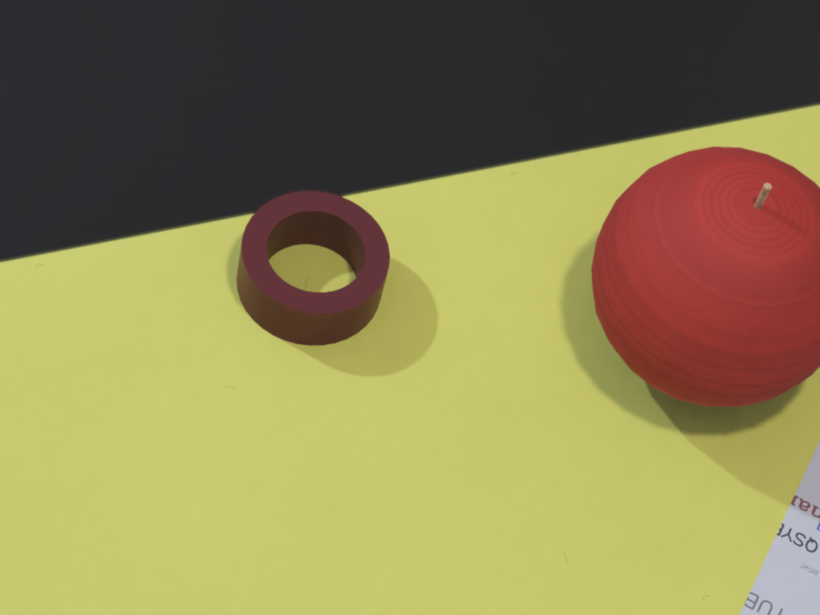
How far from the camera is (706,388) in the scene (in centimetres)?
62.8

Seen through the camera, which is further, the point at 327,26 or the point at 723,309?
the point at 327,26

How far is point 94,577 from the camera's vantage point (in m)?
0.600

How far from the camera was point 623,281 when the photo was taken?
0.625 metres

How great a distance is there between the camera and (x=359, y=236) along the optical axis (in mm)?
660

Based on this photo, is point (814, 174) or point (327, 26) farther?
point (327, 26)

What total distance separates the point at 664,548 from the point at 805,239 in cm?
10.6

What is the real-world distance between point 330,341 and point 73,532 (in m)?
0.106

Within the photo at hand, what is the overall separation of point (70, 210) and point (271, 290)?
1.089 m

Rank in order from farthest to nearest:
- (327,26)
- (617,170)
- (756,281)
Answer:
(327,26)
(617,170)
(756,281)

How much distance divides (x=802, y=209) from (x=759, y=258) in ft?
0.082

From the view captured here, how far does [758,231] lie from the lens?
61.2cm

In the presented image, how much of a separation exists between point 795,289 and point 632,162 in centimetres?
12.3

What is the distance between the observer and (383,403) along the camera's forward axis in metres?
0.648

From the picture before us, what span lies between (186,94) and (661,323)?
1218mm

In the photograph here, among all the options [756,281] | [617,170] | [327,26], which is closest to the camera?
[756,281]

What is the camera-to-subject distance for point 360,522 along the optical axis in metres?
0.624

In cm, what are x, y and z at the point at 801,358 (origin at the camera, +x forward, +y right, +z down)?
(62.3, 12.0, 1.6)

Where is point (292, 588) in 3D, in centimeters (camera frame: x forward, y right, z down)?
(60.8, -3.5, 8.4)

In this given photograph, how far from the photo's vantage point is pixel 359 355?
2.156 feet

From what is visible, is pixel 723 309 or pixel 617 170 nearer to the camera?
pixel 723 309

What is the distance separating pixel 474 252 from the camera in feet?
2.253

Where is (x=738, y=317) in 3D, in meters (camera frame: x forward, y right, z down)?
(0.609, 0.099, 0.003)
